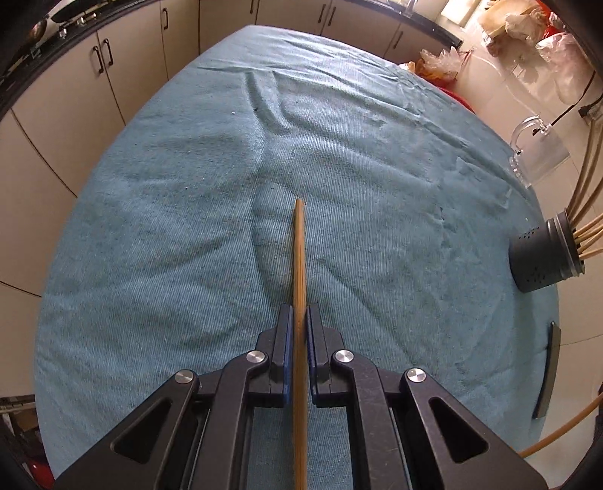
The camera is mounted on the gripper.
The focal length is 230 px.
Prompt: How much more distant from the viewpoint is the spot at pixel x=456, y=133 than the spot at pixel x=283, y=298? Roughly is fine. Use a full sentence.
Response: Depth-wise, the spot at pixel x=456, y=133 exceeds the spot at pixel x=283, y=298 by 13 centimetres.

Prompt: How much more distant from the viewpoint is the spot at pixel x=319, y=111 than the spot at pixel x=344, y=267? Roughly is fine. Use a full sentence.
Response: Depth-wise, the spot at pixel x=319, y=111 exceeds the spot at pixel x=344, y=267 by 5 centimetres.

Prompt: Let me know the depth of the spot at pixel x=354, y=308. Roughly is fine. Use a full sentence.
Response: By my estimate, the spot at pixel x=354, y=308 is 14 centimetres from the camera.

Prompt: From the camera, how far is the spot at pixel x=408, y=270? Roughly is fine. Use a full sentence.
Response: The spot at pixel x=408, y=270 appears at a camera distance of 16 centimetres.

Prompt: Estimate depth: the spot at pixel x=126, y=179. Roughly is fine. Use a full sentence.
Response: The spot at pixel x=126, y=179 lies at roughly 13 centimetres from the camera.

